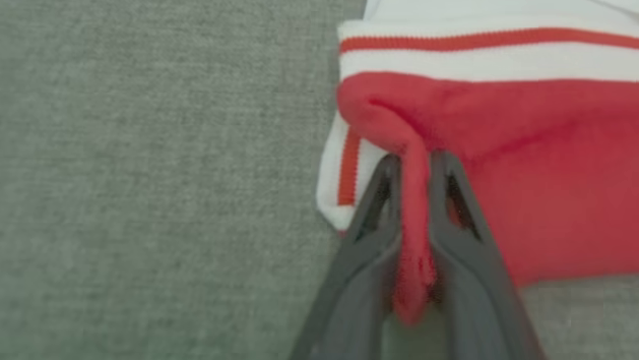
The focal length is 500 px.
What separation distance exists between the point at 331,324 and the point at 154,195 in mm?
50

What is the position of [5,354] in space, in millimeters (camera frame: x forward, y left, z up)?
(89, 49, -27)

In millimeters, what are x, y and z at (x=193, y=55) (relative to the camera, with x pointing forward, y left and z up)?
(120, 29, 29)

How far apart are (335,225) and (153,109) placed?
4.7cm

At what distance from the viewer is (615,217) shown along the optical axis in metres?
0.09

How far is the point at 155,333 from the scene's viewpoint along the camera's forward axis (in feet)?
0.30

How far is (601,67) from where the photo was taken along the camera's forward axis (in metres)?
0.10

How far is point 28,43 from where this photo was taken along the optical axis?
12.1cm

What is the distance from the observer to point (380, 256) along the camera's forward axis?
0.08 m

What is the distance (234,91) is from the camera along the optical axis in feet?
0.38

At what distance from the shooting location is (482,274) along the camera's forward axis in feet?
0.23

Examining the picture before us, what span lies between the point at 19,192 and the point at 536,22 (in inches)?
4.47

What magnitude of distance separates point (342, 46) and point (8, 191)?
0.227ft

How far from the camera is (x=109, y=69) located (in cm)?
11.7

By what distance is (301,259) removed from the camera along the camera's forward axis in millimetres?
96

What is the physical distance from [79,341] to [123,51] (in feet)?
0.21

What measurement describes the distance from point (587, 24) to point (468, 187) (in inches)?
2.38

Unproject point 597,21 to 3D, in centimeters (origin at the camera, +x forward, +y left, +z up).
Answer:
(11.2, -6.9, 3.9)
